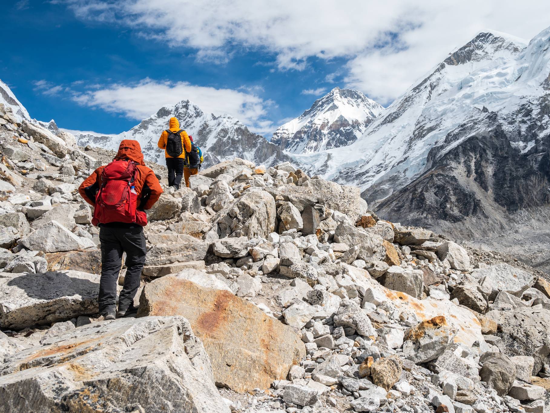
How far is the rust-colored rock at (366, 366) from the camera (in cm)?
477.3
